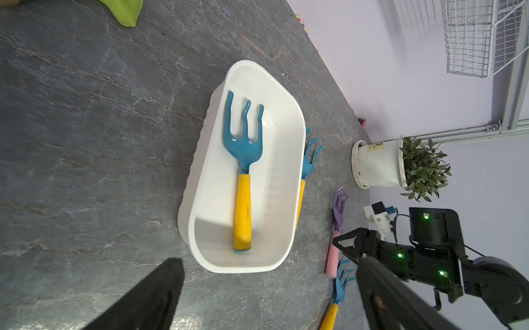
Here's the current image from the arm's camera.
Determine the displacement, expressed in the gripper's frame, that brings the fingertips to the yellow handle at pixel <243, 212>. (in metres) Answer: You'd move 0.033m left, 0.091m down and 0.145m forward.
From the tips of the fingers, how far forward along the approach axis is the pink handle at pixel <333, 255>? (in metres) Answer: 0.243m forward.
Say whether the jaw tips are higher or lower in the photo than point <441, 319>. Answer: In the photo, the jaw tips appear higher than point <441, 319>.
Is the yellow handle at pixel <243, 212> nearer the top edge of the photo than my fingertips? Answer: Yes.
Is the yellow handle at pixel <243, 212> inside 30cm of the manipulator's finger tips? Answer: Yes
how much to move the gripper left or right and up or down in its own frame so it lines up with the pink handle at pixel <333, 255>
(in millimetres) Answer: Shift 161mm right and 303mm down.
